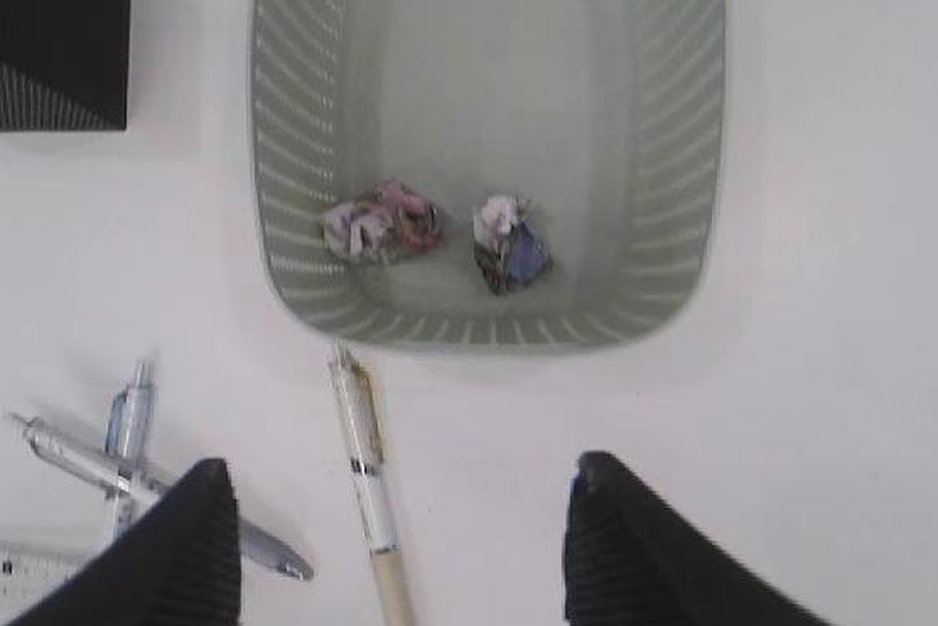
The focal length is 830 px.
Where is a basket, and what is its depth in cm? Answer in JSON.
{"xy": [463, 66], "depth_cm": 36.7}
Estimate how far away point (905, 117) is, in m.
0.346
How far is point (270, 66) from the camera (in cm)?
30.1
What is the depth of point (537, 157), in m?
0.361
